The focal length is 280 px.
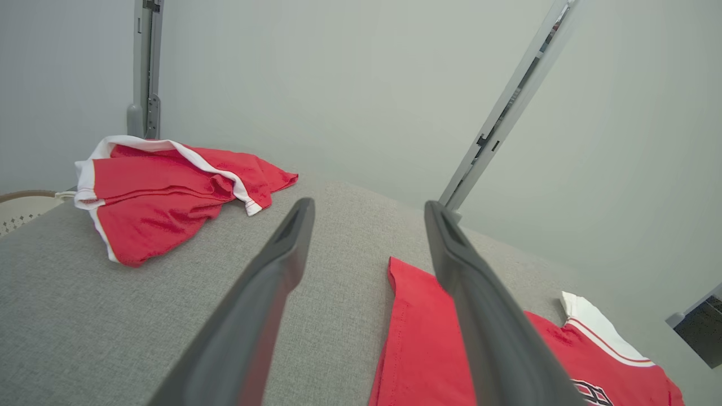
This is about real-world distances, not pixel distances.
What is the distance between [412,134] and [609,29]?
56.0 cm

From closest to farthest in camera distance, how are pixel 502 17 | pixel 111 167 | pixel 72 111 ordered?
pixel 111 167 → pixel 72 111 → pixel 502 17

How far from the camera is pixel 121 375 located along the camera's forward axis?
7.31 inches

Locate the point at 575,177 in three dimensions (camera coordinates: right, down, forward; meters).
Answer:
(0.668, -0.049, 0.837)

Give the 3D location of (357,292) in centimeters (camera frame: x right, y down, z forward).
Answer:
(-0.3, 11.3, 31.0)

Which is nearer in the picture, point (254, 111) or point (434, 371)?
point (434, 371)

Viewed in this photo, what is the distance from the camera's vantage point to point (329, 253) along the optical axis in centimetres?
34.5

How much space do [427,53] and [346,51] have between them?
0.722 feet

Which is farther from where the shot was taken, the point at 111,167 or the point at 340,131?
the point at 340,131

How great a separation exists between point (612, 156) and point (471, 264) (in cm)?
102.8

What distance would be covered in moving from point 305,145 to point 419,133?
36.3 cm

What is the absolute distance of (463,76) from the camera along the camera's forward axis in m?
0.756

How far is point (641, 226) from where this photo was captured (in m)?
0.877

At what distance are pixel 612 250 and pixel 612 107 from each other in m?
0.509

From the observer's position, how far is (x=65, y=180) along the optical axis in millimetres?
613

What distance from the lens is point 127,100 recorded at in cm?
71.3

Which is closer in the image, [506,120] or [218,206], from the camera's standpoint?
[218,206]

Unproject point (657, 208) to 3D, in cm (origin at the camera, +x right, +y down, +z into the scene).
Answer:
(96.2, 5.0, 84.3)

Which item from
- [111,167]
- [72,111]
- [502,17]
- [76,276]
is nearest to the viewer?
[76,276]

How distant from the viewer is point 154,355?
20.2 centimetres

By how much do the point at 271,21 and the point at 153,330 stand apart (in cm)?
78.4

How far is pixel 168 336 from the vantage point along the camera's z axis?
0.706ft

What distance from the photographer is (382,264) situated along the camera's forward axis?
1.191ft
